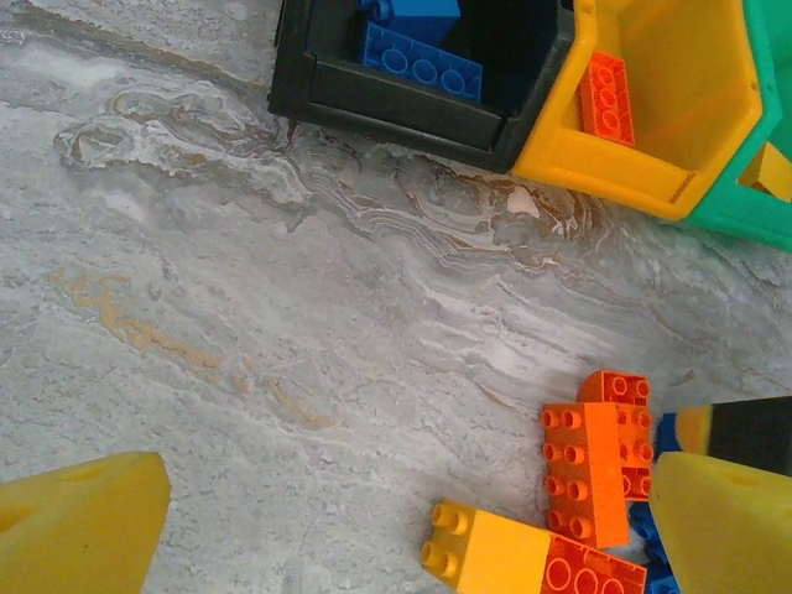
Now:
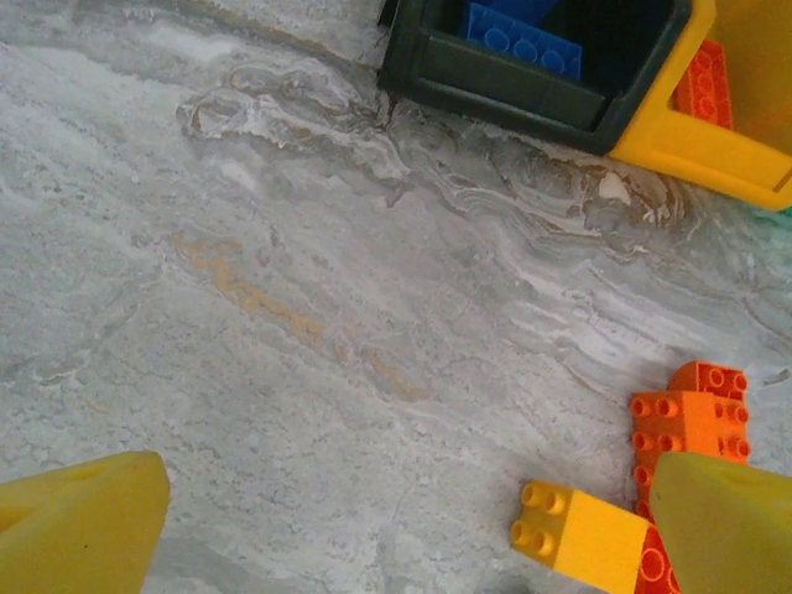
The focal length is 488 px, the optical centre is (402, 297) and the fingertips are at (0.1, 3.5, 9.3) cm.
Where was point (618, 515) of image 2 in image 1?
[519, 530]
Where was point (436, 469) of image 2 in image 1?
[343, 496]
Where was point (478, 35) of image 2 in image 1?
[376, 55]
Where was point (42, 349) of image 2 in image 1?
out of view
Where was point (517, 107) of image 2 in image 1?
[414, 128]
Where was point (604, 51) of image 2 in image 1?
[502, 70]
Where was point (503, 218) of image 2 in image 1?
[409, 237]
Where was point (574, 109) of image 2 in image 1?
[472, 129]
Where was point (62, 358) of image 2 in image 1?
out of view
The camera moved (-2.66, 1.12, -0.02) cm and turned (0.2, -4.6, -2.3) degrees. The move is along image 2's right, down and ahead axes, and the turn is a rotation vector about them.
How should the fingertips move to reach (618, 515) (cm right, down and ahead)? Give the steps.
Match in image 1: (519, 530)
Lens distortion: small
With the camera's turn undone = (519, 530) rotated by (-0.2, 4.6, 2.3) degrees = (552, 543)
Parallax in x = 552 - 618 = -66 px
Pixels from centre = 552 - 402 = 150 px
Depth = (focal length * move right - pixels from centre * move ahead) / parallax = (488 * (-2.66) - 150 * (-0.02)) / (-66) = (-1298.08 - (-3)) / (-66) = -1295.08 / (-66) = 19.6 cm
Right of the camera = (x - centre x) * depth / focal length = (618 - 402) * 19.6 / 488 = 8.7 cm
Down from the camera = (y - centre y) * depth / focal length = (515 - 297) * 19.6 / 488 = 8.8 cm
From the fingertips = (right, down, depth) - fingertips = (8.7, 8.8, 19.6) - (0.1, 3.5, 9.3) = (8.6, 5.3, 10.3) cm
Between the fingers? no
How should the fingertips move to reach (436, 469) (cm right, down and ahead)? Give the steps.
Match in image 1: (343, 496)
Lens distortion: small
With the camera's turn undone = (343, 496) rotated by (-0.2, 4.6, 2.3) degrees = (374, 495)
Parallax in x = 374 - 436 = -62 px
Pixels from centre = 374 - 402 = -28 px
Depth = (focal length * move right - pixels from centre * move ahead) / parallax = (488 * (-2.66) - (-28) * (-0.02)) / (-62) = (-1298.08 - 0.56) / (-62) = -1298.64 / (-62) = 20.9 cm
Right of the camera = (x - centre x) * depth / focal length = (436 - 402) * 20.9 / 488 = 1.5 cm
Down from the camera = (y - centre y) * depth / focal length = (469 - 297) * 20.9 / 488 = 7.4 cm
From the fingertips = (right, down, depth) - fingertips = (1.5, 7.4, 20.9) - (0.1, 3.5, 9.3) = (1.4, 3.9, 11.6) cm
Between the fingers? no
